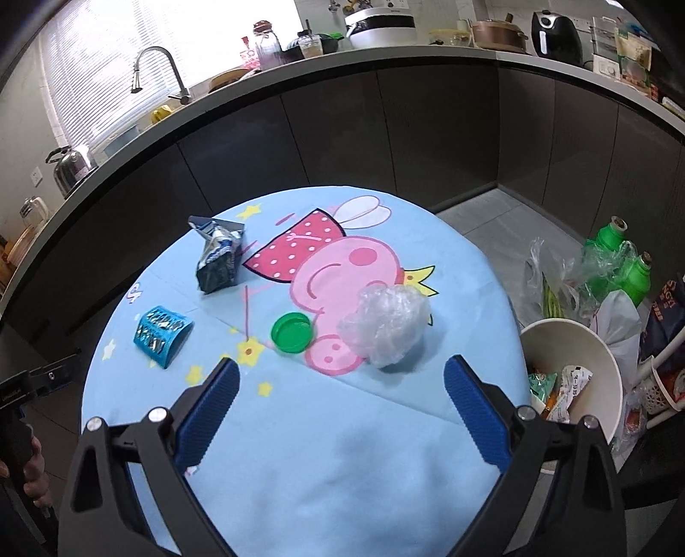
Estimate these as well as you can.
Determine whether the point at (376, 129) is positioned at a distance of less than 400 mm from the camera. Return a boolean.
False
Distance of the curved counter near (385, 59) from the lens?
651 mm, roughly.
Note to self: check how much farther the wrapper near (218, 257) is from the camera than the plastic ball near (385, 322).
Roughly 95 mm.
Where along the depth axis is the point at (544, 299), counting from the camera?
Roughly 707 mm from the viewpoint.
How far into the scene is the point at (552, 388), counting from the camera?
About 285 mm.
